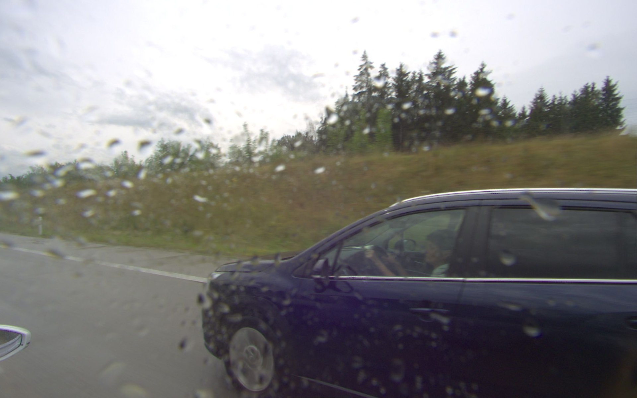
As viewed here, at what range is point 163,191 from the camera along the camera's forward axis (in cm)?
2515

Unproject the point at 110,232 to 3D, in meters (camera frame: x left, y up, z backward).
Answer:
(11.91, -1.50, -18.63)

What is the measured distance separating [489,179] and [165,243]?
1402cm

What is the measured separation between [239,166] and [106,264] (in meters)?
14.8

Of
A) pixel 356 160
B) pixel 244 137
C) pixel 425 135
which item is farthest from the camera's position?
pixel 425 135

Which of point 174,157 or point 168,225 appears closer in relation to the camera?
point 168,225

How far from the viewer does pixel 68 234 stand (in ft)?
58.6

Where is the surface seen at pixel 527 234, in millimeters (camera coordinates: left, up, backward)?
(-1097, -148, -1718)

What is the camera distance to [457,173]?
14161mm

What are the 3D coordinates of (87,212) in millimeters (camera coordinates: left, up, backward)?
(19002, -552, -26692)

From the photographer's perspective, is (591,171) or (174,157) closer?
(591,171)

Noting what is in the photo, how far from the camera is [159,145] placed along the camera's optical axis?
33.3m

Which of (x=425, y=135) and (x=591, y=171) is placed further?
(x=425, y=135)

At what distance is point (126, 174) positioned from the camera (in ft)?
120

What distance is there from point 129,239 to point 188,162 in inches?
656

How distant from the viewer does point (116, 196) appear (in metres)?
27.7

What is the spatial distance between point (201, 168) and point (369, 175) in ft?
51.5

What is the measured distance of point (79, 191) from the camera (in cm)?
3387

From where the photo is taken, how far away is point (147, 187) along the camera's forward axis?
2773 centimetres

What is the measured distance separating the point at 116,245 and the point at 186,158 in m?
17.8

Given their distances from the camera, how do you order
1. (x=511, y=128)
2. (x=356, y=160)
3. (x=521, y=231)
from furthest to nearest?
(x=511, y=128)
(x=356, y=160)
(x=521, y=231)

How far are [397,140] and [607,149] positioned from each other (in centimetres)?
3959

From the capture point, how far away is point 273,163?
2100cm
